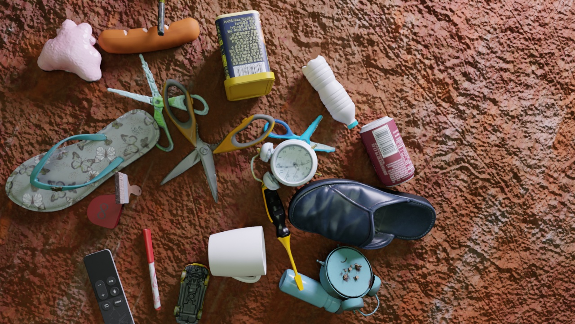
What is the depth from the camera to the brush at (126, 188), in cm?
63.9
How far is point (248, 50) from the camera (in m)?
0.622
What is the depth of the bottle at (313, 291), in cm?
72.9
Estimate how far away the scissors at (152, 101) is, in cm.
70.7
